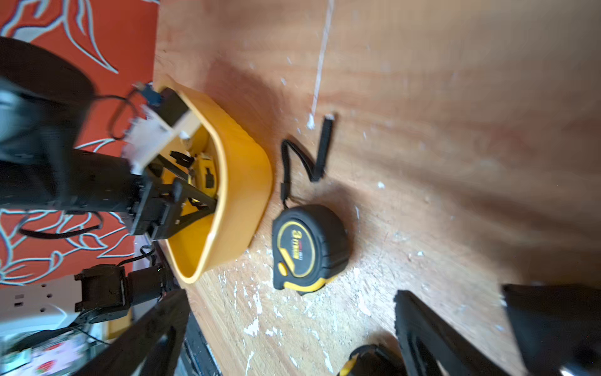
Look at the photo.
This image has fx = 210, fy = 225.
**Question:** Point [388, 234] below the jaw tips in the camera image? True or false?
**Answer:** False.

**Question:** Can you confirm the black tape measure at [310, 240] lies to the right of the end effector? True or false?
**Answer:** True.

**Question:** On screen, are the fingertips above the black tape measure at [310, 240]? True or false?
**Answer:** False.

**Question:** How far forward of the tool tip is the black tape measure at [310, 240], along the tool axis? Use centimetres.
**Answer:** About 5.4 centimetres.

